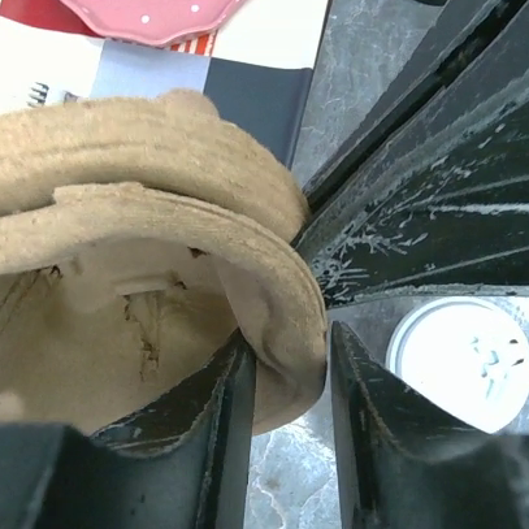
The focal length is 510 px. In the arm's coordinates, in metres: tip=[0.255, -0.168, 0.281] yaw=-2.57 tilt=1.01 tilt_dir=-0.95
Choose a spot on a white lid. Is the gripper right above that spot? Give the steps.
White lid: pixel (460, 350)
Where the gripper would land: (292, 334)
Offset right in the picture ≈ 0.088 m
Offset up in the picture ≈ -0.010 m
Picture right, in the arm's axes = (cos(yaw), sin(yaw)) = (cos(-2.57), sin(-2.57)) = (-0.841, -0.541)
Picture up, in the arm's axes = (-sin(yaw), cos(yaw)) = (0.541, -0.841)
Move = offset right · picture right + offset up · picture up = 0.088 · (-0.841, -0.541) + (-0.010) · (0.541, -0.841) = (-0.079, -0.039) m
Target = tip + move = (0.255, -0.168) + (-0.079, -0.039) = (0.176, -0.207) m
Distance to move = √((-0.079)² + (-0.039)²) = 0.088 m
Lined up (within 0.02 m)? 0.088 ≥ 0.02, so no
